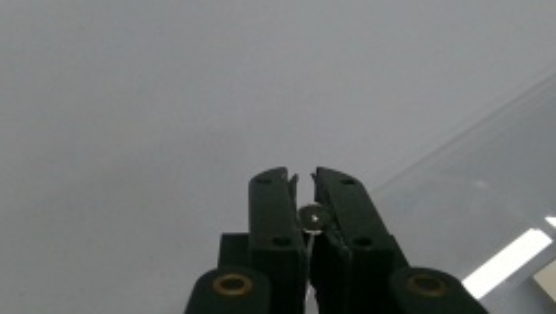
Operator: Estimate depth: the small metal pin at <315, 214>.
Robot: 9.5 centimetres
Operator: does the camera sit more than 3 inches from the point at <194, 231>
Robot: yes
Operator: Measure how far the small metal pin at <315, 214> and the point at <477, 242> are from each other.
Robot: 8.9 centimetres
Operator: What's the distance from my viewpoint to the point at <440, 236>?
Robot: 15.9 centimetres
